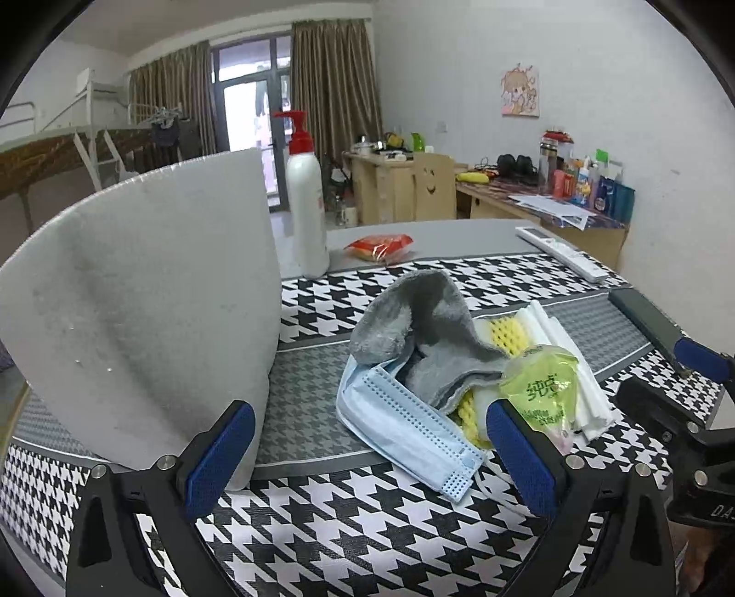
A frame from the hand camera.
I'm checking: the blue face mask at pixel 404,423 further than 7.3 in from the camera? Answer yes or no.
No.

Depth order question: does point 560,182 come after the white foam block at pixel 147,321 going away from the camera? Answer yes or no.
Yes.

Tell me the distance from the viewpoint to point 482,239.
It's roughly 16.8 in from the lens.

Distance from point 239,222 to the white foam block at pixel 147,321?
It comes to 3.7 in.

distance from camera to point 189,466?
It's about 2.4 in away.

